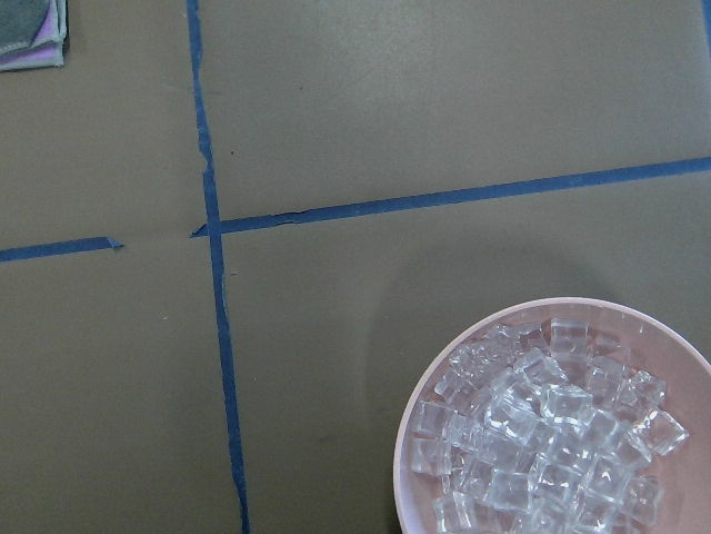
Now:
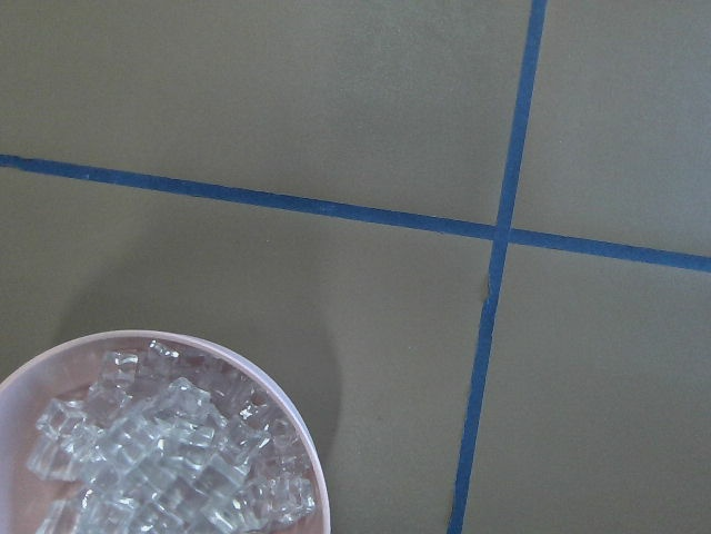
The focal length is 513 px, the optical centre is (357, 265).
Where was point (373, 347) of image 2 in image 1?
[659, 285]
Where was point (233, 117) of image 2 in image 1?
[472, 123]
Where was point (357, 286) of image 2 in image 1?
[626, 235]
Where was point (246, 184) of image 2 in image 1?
[500, 176]
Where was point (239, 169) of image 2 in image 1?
[490, 165]
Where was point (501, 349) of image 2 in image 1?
out of view
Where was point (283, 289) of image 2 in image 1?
[562, 258]
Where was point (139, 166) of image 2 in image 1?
[402, 188]
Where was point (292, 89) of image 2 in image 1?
[516, 84]
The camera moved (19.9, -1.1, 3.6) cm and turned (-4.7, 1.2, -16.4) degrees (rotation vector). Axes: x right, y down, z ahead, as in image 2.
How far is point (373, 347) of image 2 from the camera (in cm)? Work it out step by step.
Match in image 1: (659, 285)
Lens distortion: small
Corrected for the turn = (659, 285) rotated by (4.7, -1.2, 16.4) degrees = (631, 325)
Shift in x = 631 - 373 = 258 px
Pixels from centre = 631 - 357 = 274 px
Depth = (focal length * move right - pixels from centre * move ahead) / shift = (513 * 19.9 - 274 * 3.6) / 258 = (10208.7 - 986.4) / 258 = 9222.3 / 258 = 35.7 cm
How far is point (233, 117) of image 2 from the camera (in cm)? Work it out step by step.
Match in image 1: (472, 123)
Lens distortion: small
Corrected for the turn = (472, 123) rotated by (4.7, -1.2, 16.4) degrees = (506, 116)
Shift in x = 506 - 233 = 273 px
Pixels from centre = 506 - 357 = 149 px
Depth = (focal length * move right - pixels from centre * move ahead) / shift = (513 * 19.9 - 149 * 3.6) / 273 = (10208.7 - 536.4) / 273 = 9672.3 / 273 = 35.4 cm
